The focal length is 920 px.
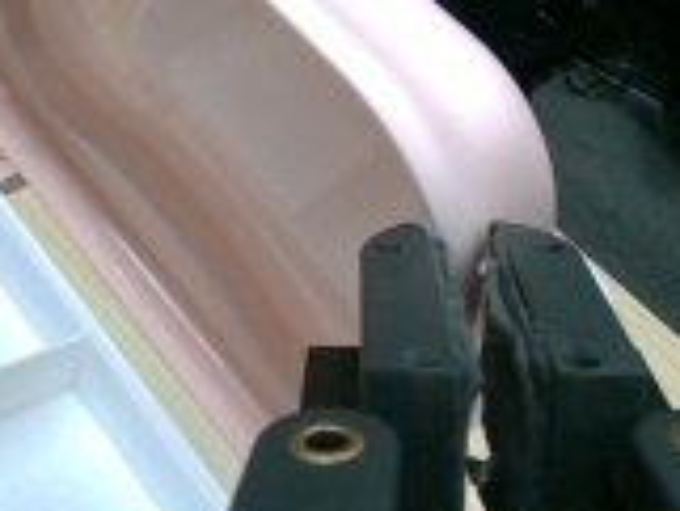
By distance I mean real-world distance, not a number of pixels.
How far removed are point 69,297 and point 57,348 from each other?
0.75 inches

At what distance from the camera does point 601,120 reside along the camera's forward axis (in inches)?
79.15

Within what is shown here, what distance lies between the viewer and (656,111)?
210.6cm

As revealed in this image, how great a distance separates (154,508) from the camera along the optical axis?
253 millimetres

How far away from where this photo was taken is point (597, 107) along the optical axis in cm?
204.1

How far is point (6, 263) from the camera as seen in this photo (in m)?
0.286

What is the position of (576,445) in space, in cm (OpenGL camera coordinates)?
(2.0, -1.6, -7.7)

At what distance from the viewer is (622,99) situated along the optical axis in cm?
210.3

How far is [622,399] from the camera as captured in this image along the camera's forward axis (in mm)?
76

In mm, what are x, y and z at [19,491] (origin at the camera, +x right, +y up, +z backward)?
(-85, -62, -246)

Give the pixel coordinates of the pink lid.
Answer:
(204, 48)

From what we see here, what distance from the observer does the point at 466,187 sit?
0.118m
